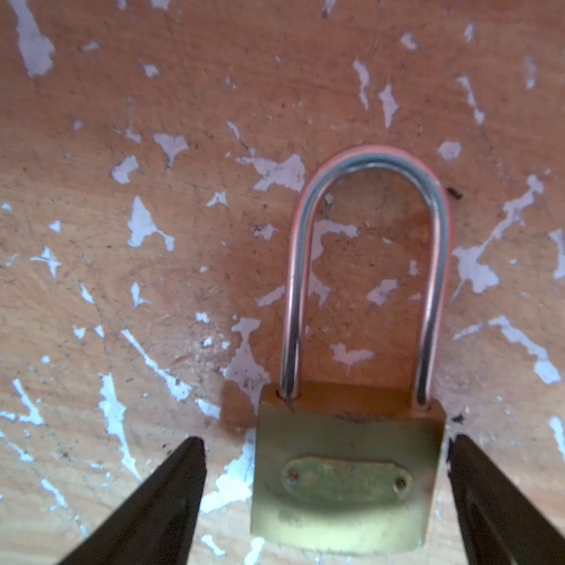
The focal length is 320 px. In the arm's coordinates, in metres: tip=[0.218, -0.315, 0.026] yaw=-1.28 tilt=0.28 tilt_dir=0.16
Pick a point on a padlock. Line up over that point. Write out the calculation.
Padlock: at (346, 454)
Going straight down, the gripper lands at: (321, 454)
Error right in the image ≈ 0.008 m
Error up in the image ≈ 0.001 m
Image right, in the arm's axes = (cos(yaw), sin(yaw)) = (cos(-1.28), sin(-1.28)) = (0.287, -0.958)
Image up, in the arm's axes = (-sin(yaw), cos(yaw)) = (0.958, 0.287)
Move = error right × image right + error up × image up = 0.008 × (0.287, -0.958) + 0.001 × (0.958, 0.287) = (0.003, -0.007) m
Target = tip + move = (0.218, -0.315) + (0.003, -0.007) = (0.221, -0.322) m
Length of the move = √(0.003² + (-0.007)²) = 0.008 m
Lined up before moving (within 0.02 m)? 0.008 < 0.02, so yes
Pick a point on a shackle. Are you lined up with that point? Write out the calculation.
Shackle: at (362, 157)
Going straight down, the gripper lands at: (321, 454)
Error right in the image ≈ 0.012 m
Error up in the image ≈ 0.080 m
Image right, in the arm's axes = (cos(yaw), sin(yaw)) = (cos(-1.28), sin(-1.28)) = (0.287, -0.958)
Image up, in the arm's axes = (-sin(yaw), cos(yaw)) = (0.958, 0.287)
Move = error right × image right + error up × image up = 0.012 × (0.287, -0.958) + 0.080 × (0.958, 0.287) = (0.080, 0.011) m
Target = tip + move = (0.218, -0.315) + (0.080, 0.011) = (0.298, -0.304) m
Length of the move = √(0.080² + 0.011²) = 0.081 m
Lined up (within 0.02 m)? 0.081 ≥ 0.02, so no
